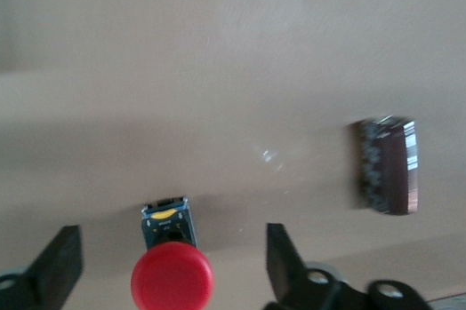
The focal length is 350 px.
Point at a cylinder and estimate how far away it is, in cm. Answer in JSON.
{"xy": [388, 164], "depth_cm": 22.3}
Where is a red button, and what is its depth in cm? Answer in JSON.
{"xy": [171, 278], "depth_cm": 15.5}
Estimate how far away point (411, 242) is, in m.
0.25
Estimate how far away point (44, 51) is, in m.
0.21
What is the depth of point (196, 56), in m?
0.22
